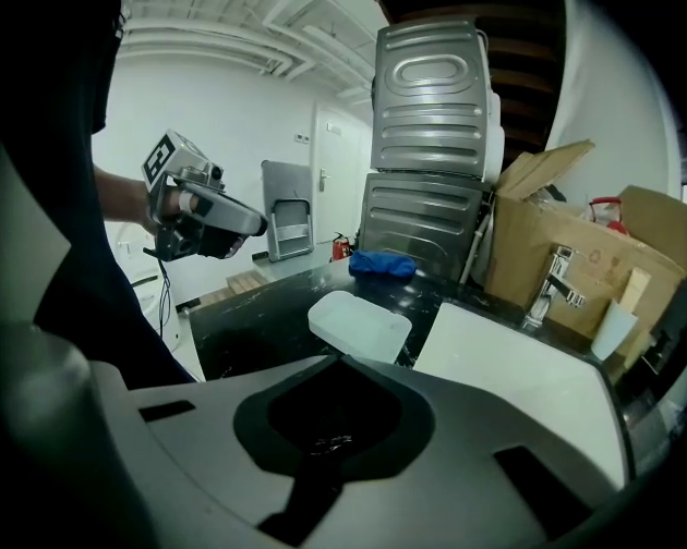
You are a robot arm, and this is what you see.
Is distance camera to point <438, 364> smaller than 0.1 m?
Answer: no
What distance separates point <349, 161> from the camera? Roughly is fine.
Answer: 2.5 m
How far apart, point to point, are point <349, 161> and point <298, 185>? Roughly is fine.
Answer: 1.3 m
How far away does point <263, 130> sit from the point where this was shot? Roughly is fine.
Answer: 1.3 m
